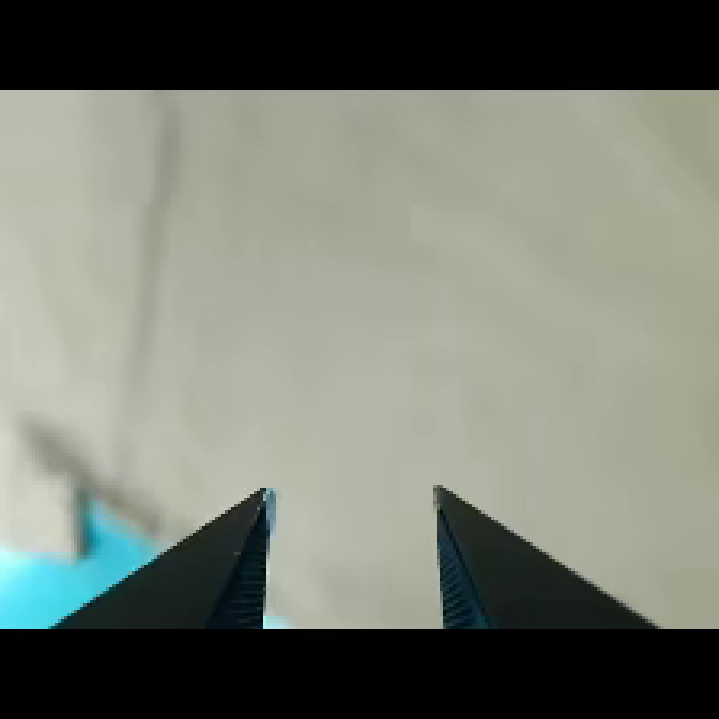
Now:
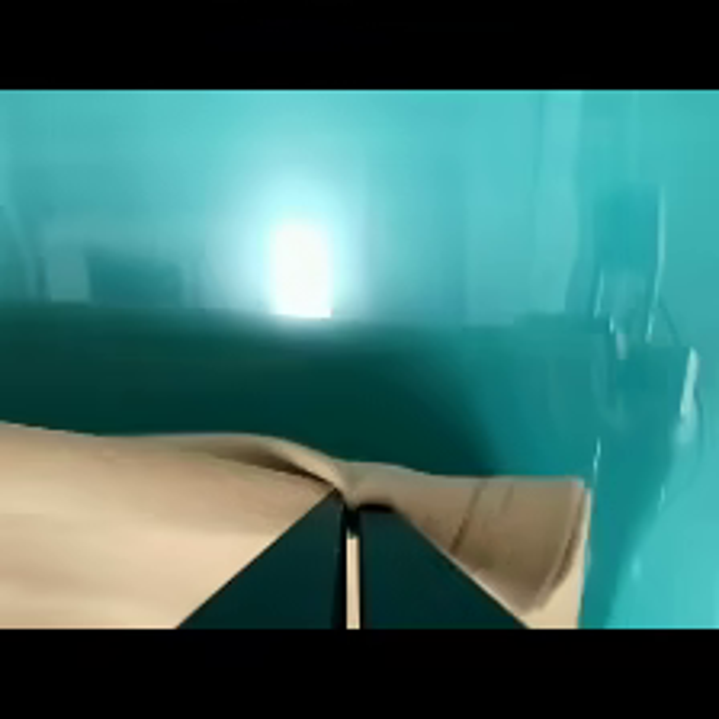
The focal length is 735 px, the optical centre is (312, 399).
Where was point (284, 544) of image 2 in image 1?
on the gripper
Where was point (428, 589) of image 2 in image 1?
on the gripper
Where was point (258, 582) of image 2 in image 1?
on the gripper
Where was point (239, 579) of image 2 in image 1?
on the gripper
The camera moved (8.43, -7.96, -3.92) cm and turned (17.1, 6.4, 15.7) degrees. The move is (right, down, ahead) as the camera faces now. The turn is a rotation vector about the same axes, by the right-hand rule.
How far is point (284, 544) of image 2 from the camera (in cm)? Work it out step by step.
In image 1: it moves with the camera, so can't triangulate
Estimated depth ≈ 13.4 cm
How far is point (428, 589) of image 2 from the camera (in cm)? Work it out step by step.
In image 1: it moves with the camera, so can't triangulate
Estimated depth ≈ 11.9 cm
